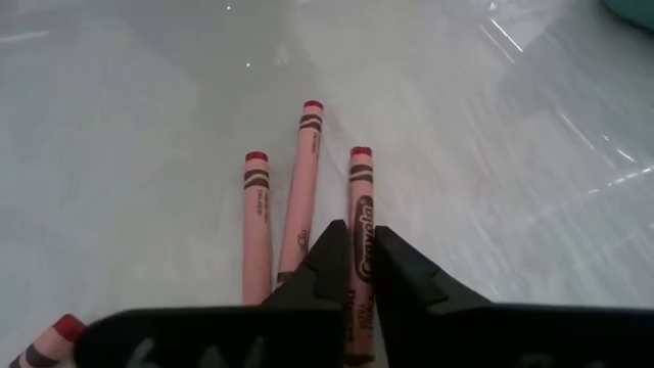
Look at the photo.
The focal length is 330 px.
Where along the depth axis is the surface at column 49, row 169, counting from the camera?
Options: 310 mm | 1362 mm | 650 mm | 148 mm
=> 148 mm
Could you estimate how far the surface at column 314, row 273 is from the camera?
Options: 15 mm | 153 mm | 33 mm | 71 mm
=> 71 mm
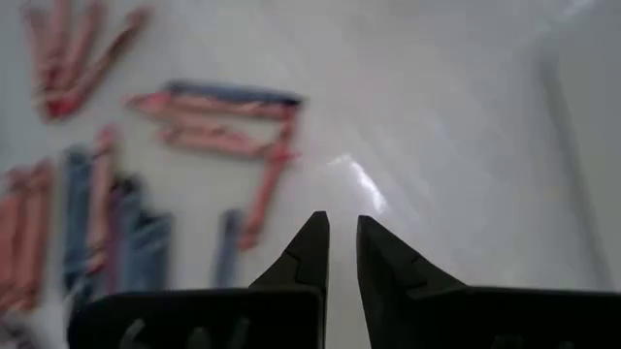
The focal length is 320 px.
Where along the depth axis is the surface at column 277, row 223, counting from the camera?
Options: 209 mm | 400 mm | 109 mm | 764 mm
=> 209 mm
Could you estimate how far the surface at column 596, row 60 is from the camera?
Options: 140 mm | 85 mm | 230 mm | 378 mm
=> 230 mm
